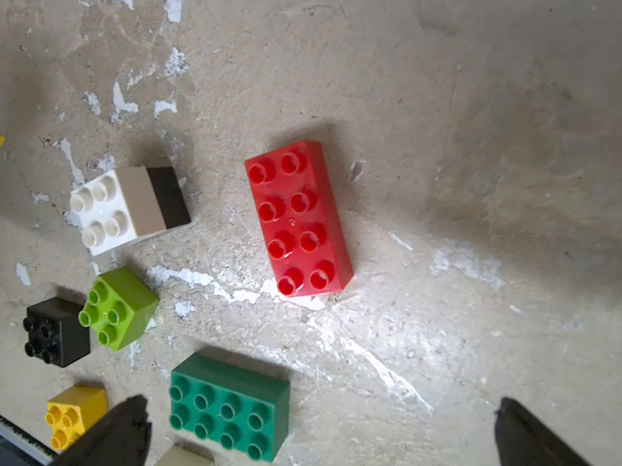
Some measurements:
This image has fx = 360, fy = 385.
pointing at the long red studded plastic brick seen at (293, 196): required horizontal and vertical move
Answer:
In the wrist camera view, aligning the jaws with the long red studded plastic brick seen at (293, 196) takes a move of 0.010m to the left and 0.025m up.
Project the fingertip-to-yellow brick seen at (76, 409) vector onto the approach axis: how long is it?
Answer:
Counting only the direction the gripper points, the yellow brick seen at (76, 409) is ahead of the jaw tips by 0.092m.
whats the distance gripper tips -> the dark green brick seen at (228, 405)
Answer:
The straight-line distance between the gripper tips and the dark green brick seen at (228, 405) is 0.104m.
The yellow brick seen at (76, 409): left or right of the hand?
Answer:
Relative to the end effector, the yellow brick seen at (76, 409) falls on the left.
0.04m forward along the gripper axis — would that still leave it short of the long red studded plastic brick seen at (293, 196)? Write 1 for yes and 0 for no.
Answer:
1
